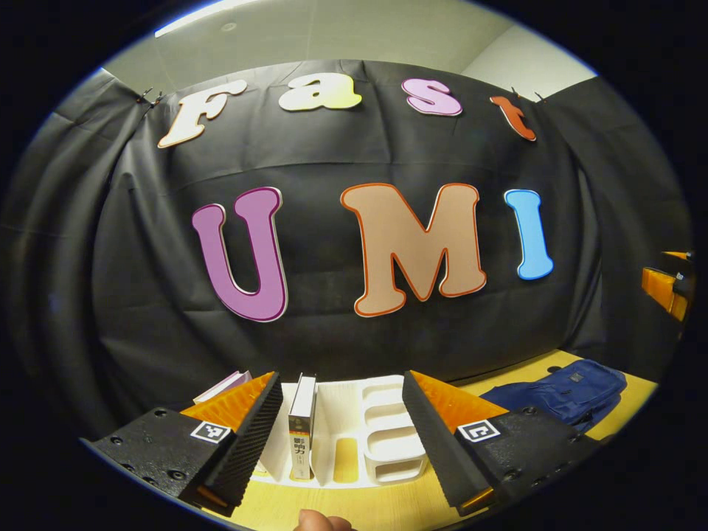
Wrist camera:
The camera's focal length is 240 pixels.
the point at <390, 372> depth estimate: 0.551 m
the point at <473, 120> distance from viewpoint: 0.544 m
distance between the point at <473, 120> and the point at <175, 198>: 0.928 m
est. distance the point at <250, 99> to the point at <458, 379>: 1.207 m
